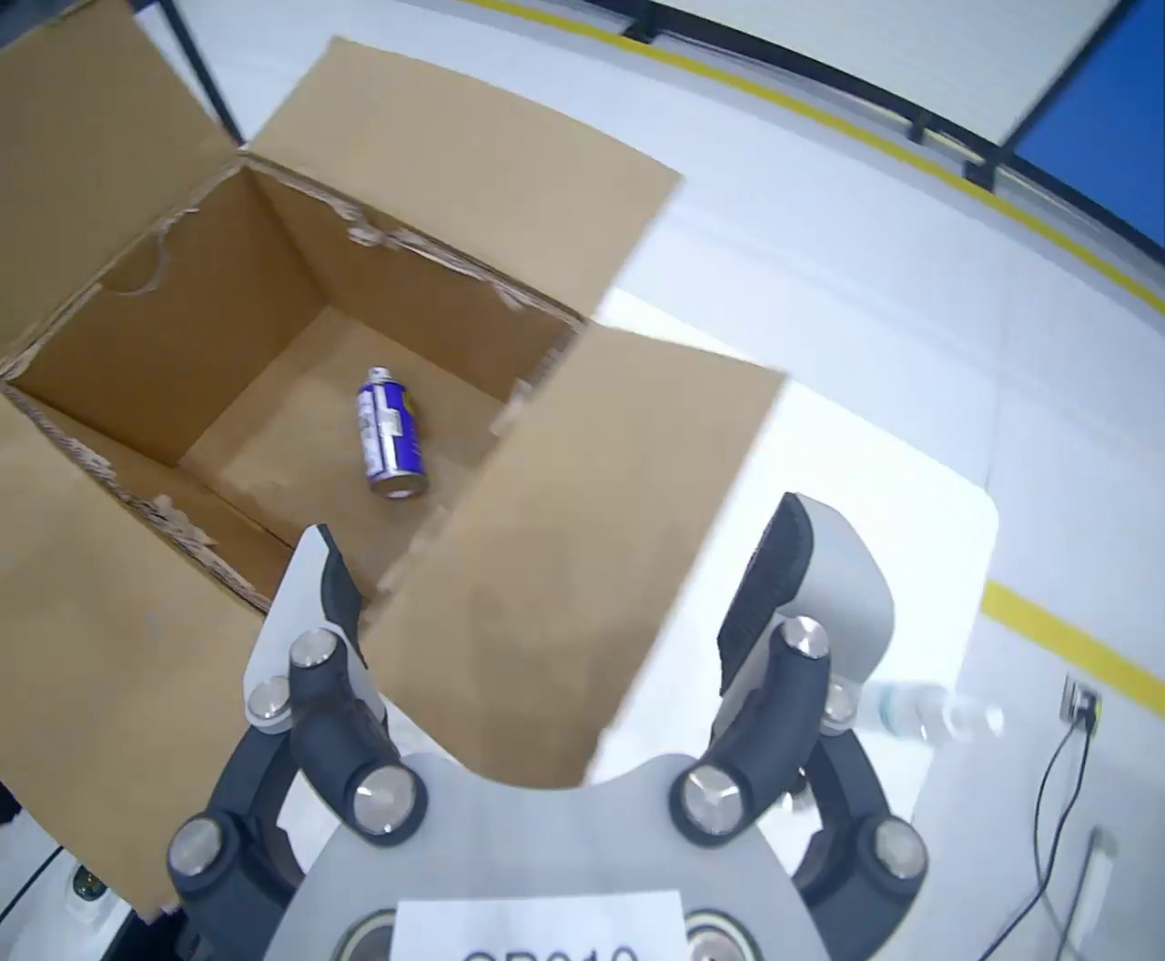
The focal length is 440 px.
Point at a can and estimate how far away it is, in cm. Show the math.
Pixel: (391, 438)
Opposite edges: (375, 367), (401, 498)
Size in pixels = √((401 - 375)² + (498 - 367)²) = 134 px
Physical size ≈ 11.9 cm
Depth = focal length × physical size / size in pixels = 440 × 11.9 / 134 = 39.1 cm
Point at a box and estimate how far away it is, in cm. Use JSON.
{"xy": [137, 300], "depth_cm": 29.9}
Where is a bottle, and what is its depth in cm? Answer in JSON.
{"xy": [919, 710], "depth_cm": 27.1}
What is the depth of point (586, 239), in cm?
27.8
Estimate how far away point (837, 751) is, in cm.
7.5
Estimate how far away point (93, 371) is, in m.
0.295
